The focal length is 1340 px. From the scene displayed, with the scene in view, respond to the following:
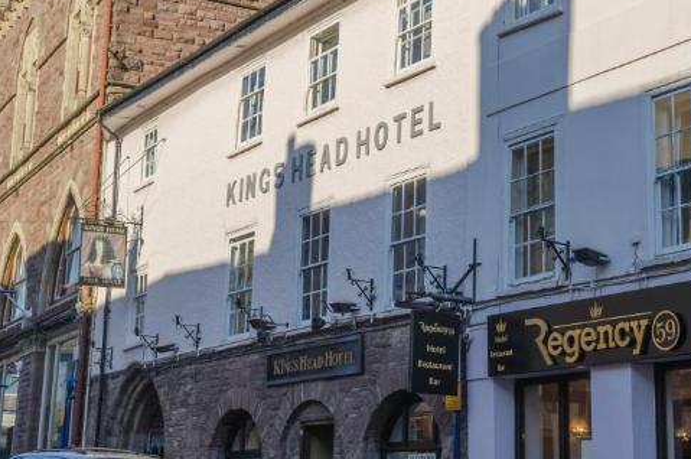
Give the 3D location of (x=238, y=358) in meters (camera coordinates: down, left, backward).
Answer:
(2.21, 1.82, -23.37)

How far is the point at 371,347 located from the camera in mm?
19608

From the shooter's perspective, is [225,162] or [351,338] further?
[225,162]

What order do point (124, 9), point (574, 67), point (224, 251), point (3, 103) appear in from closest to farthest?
point (574, 67) → point (224, 251) → point (124, 9) → point (3, 103)

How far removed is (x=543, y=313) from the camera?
16342mm

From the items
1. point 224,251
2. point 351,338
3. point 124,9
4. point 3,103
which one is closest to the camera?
point 351,338

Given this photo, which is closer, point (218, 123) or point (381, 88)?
point (381, 88)

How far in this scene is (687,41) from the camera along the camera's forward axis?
48.7 ft

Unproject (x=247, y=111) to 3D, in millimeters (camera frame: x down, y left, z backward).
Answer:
(-2192, 1816, -25028)

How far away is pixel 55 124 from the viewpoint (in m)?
36.1

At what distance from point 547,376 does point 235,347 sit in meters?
7.99

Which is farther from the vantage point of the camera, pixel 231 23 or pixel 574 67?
pixel 231 23

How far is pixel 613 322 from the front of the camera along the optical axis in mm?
15205

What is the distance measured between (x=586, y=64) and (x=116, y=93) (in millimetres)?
17250

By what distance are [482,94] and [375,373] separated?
435 centimetres

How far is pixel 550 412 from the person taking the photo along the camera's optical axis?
1689cm

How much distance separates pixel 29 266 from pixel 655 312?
2494 centimetres

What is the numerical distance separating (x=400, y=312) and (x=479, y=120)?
119 inches

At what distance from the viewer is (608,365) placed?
50.6 feet

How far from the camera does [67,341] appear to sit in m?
32.4

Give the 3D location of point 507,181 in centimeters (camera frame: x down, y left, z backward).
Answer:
(-64, -214, -1762)

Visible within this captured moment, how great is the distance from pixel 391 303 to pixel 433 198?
1.73m

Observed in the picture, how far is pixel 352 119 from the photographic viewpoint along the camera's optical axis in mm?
21289
